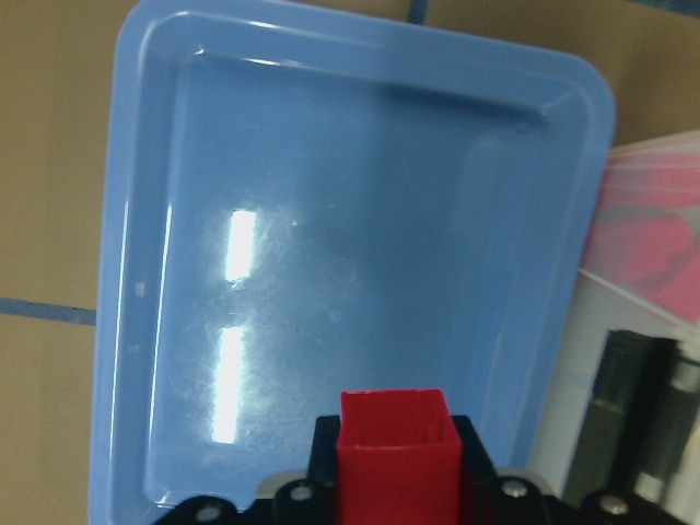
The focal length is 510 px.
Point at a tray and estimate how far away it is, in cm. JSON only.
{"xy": [329, 219], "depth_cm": 29.5}
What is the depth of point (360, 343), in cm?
31.1
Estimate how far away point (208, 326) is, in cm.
30.2
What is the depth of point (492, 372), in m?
0.320
